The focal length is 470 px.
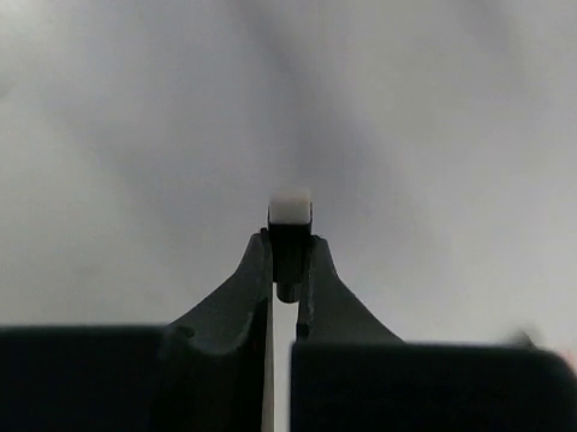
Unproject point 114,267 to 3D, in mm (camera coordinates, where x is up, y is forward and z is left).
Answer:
(-21, 203, 73)

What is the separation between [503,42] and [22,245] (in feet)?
0.672

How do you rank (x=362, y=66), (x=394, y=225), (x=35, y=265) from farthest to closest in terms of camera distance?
(x=394, y=225)
(x=35, y=265)
(x=362, y=66)

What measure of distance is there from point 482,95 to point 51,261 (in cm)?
19.0

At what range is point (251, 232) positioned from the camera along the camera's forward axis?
0.209 meters

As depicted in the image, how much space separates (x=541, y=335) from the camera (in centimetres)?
32.6

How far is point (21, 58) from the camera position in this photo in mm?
146

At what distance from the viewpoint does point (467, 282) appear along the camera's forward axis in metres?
0.268

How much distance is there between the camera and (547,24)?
17.8cm

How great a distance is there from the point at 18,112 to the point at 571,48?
0.701ft

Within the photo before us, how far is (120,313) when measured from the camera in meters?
0.221

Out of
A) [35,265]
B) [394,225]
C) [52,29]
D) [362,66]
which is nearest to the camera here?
[52,29]

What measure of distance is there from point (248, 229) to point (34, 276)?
88 millimetres

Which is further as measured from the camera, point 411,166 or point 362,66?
point 411,166

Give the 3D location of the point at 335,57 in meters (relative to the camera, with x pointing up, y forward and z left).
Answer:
(0.058, 0.168, -0.017)

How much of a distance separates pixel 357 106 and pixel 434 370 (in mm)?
160

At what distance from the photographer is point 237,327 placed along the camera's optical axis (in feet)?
0.260

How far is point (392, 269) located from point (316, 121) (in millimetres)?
101

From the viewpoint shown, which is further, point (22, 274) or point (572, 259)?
point (572, 259)

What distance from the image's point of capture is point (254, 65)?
16.3cm

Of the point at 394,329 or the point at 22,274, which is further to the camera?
the point at 394,329

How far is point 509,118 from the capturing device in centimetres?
20.3

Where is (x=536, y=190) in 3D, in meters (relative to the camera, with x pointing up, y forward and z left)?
(0.013, 0.235, -0.129)
